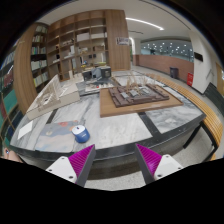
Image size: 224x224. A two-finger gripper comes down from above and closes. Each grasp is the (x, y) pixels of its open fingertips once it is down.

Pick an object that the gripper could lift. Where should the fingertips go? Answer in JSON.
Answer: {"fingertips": [[73, 139], [88, 130]]}

